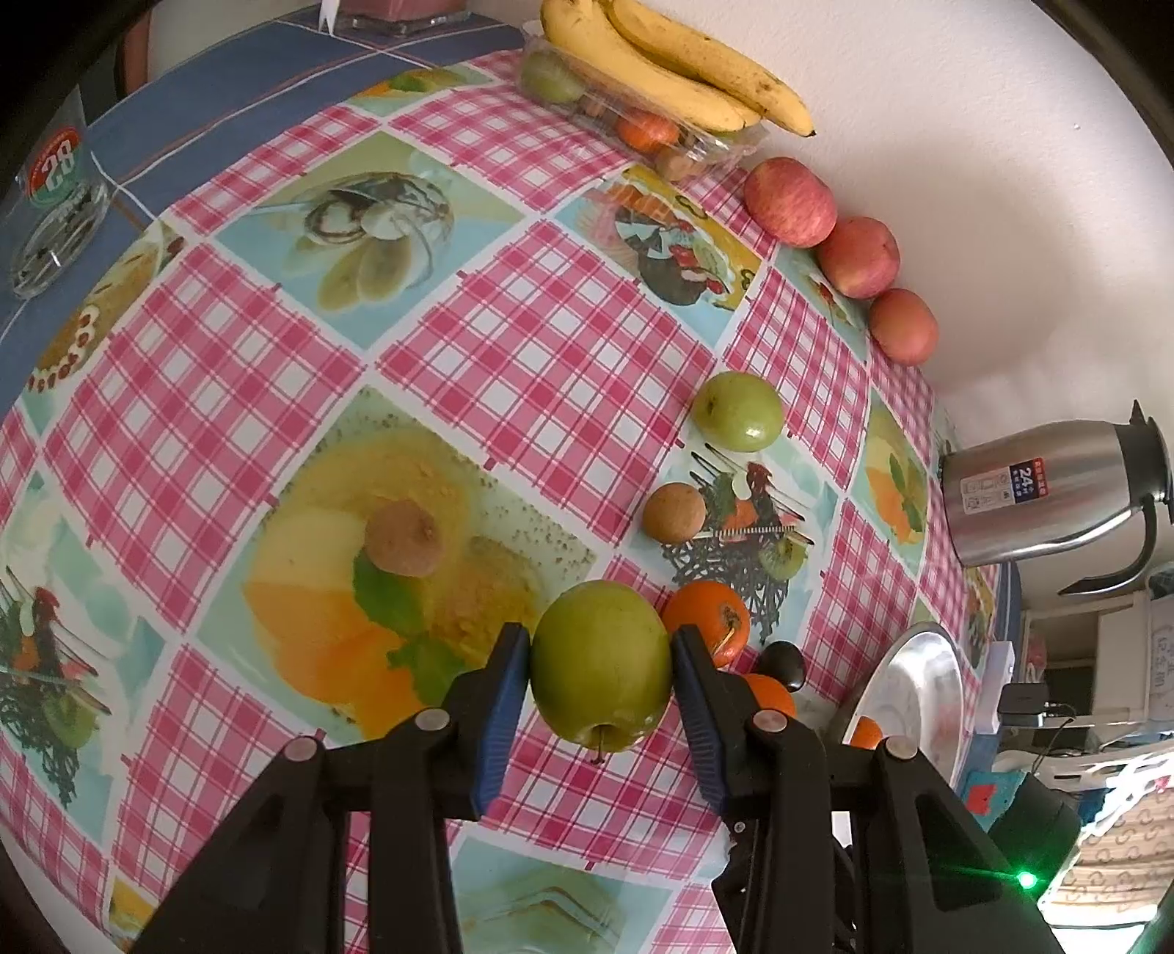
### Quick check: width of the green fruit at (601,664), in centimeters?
3.4 cm

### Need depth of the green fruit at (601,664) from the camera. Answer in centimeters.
9.7 cm

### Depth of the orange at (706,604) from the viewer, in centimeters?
17.0 cm

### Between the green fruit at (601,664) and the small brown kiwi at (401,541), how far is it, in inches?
3.0 in

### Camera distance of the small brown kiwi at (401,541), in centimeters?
13.1 cm

